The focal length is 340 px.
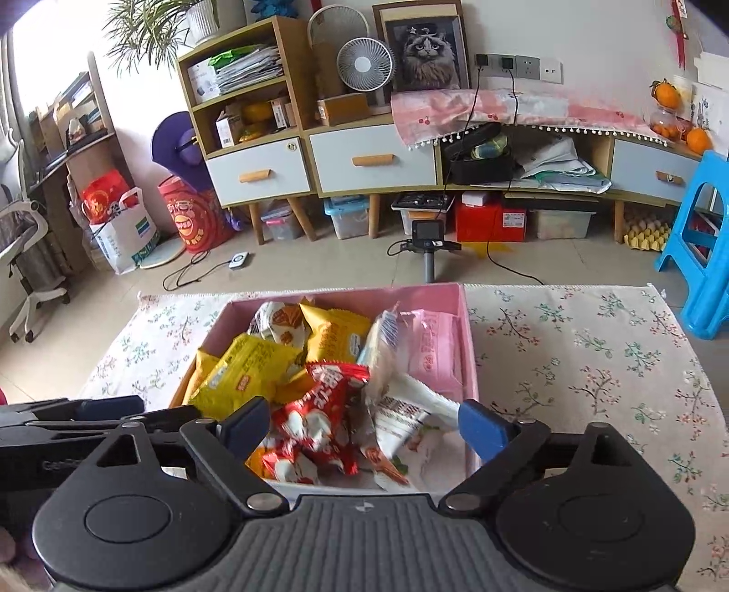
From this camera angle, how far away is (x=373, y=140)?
856mm

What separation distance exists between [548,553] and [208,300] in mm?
477

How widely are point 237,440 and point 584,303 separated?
0.36 meters

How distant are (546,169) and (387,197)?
51.4 centimetres

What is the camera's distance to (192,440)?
0.229ft

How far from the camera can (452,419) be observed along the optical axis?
0.20 metres

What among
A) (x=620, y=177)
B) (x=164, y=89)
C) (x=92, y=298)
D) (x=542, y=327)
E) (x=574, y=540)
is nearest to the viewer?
(x=574, y=540)

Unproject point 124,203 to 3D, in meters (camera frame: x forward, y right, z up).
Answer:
(1.175, -1.092, 0.538)

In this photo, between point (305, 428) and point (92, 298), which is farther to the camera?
point (92, 298)

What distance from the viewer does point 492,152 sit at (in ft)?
2.57

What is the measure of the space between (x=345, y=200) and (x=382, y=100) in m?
0.37

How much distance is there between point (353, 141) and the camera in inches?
34.08

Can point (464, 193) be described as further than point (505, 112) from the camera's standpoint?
Yes

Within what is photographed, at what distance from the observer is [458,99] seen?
767 millimetres

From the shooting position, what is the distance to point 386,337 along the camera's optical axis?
269 mm

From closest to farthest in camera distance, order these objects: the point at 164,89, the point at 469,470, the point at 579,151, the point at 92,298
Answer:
the point at 469,470
the point at 579,151
the point at 164,89
the point at 92,298

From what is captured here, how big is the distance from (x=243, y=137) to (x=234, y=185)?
0.17m

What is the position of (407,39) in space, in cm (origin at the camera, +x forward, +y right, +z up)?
(79.9, 13.2, 90.6)

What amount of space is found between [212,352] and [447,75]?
1083 millimetres

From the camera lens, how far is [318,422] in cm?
21.0

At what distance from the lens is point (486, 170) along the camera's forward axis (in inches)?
32.97

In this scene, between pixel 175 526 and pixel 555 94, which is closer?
pixel 175 526

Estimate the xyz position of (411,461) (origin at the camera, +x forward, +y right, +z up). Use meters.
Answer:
(0.200, 0.028, -0.088)
